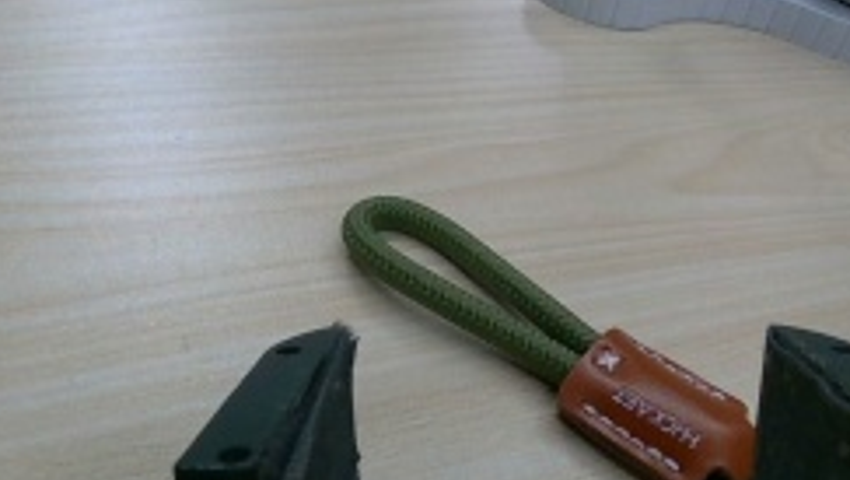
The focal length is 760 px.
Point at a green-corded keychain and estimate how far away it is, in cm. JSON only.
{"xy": [673, 429], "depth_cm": 14.1}
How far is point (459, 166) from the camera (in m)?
0.208
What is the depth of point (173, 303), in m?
0.154
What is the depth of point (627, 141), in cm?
23.7
